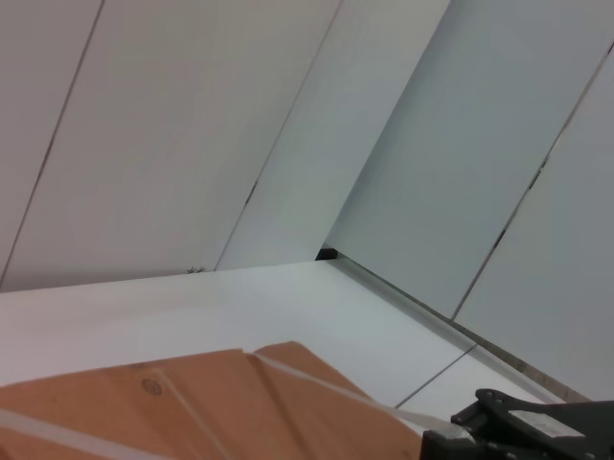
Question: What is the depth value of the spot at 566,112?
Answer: 111.6 cm

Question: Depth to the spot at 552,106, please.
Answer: 112.9 cm

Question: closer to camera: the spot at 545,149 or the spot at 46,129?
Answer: the spot at 46,129

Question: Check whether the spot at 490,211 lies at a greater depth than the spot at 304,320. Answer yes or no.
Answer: yes

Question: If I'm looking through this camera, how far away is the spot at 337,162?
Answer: 118.6 cm

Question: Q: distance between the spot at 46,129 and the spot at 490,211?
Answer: 85.9 cm

